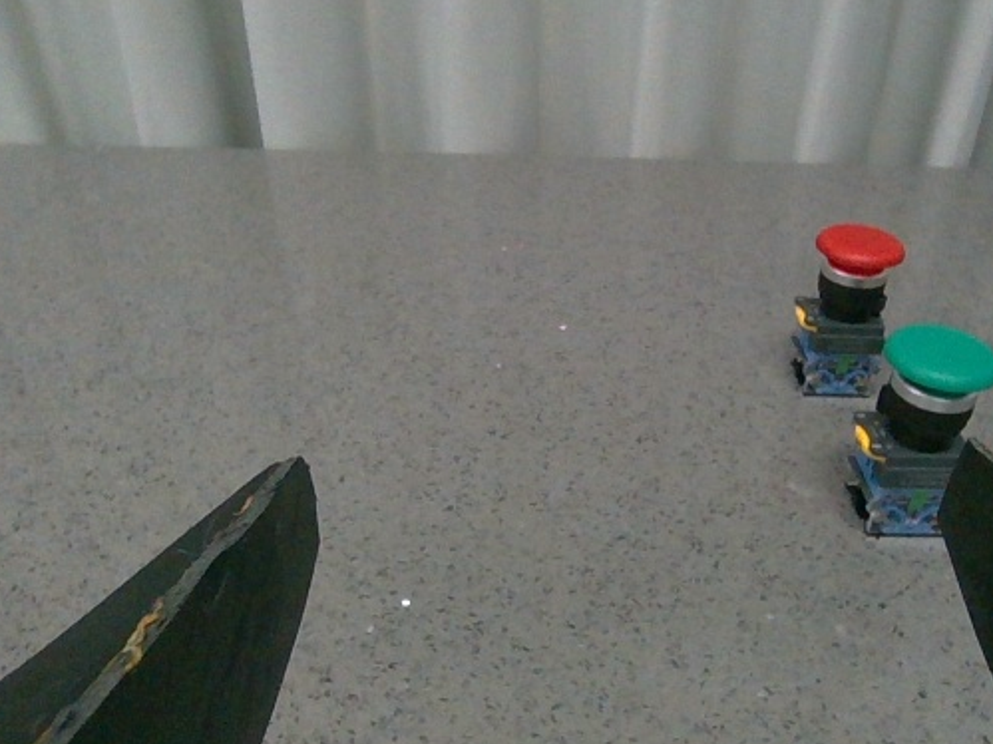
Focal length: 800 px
Does the red button near (x=860, y=249) fit in 2 cm of space side to side?
Answer: No
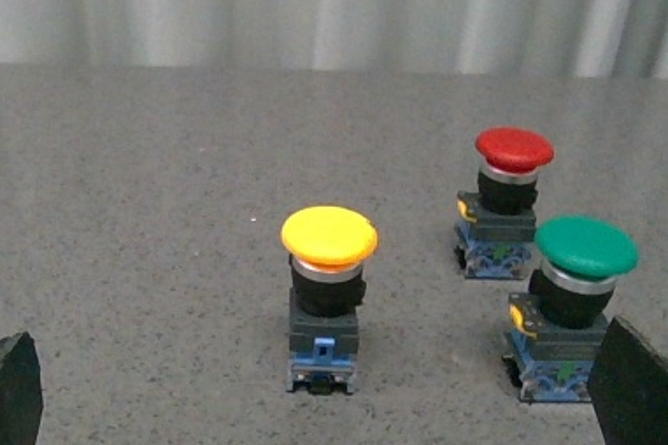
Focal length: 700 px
Does the yellow cap near (x=330, y=237) fit in 8 cm of space side to side?
Answer: Yes
